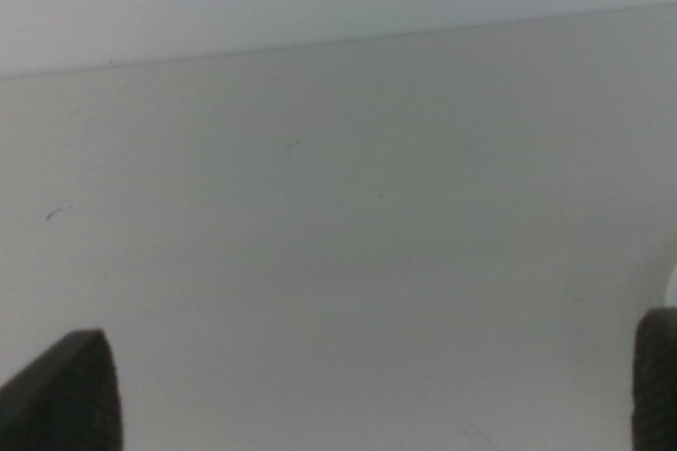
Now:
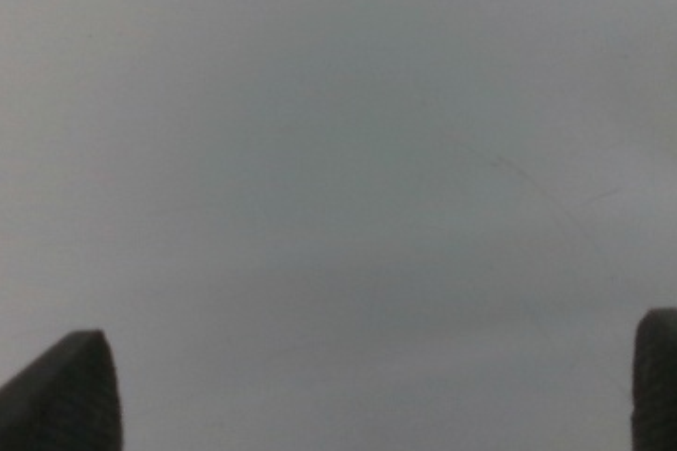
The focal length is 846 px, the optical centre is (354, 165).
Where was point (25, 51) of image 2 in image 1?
[44, 290]
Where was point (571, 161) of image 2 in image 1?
[535, 423]
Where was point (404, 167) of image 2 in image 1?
[387, 431]
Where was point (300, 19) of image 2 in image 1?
[293, 248]
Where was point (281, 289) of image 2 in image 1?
out of view
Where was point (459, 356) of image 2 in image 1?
out of view
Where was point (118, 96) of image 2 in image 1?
[130, 345]
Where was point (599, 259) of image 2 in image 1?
out of view
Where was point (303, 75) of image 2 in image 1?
[297, 319]
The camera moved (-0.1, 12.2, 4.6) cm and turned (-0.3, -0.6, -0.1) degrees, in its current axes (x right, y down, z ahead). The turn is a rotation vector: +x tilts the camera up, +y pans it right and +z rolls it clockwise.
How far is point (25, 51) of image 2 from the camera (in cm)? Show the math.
Same point in image 1: (44, 290)
Lens distortion: small
With the camera's turn undone = (44, 290) rotated by (0.3, 0.6, 0.1) degrees = (54, 284)
Disparity in y = 284 - 51 = 233 px
Pixels from centre = 284 - 165 = 119 px
Depth = (focal length * move down - pixels from centre * move ahead) / disparity = (846 * 12.2 - 119 * 4.6) / 233 = (10321.2 - 547.4) / 233 = 9773.8 / 233 = 41.9 cm
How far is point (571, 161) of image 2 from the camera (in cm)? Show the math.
Same point in image 1: (535, 423)
Lens distortion: small
With the camera's turn undone = (535, 423) rotated by (0.3, 0.6, 0.1) degrees = (544, 419)
Disparity in y = 419 - 161 = 258 px
Pixels from centre = 419 - 165 = 254 px
Depth = (focal length * move down - pixels from centre * move ahead) / disparity = (846 * 12.2 - 254 * 4.6) / 258 = (10321.2 - 1168.4) / 258 = 9152.8 / 258 = 35.5 cm
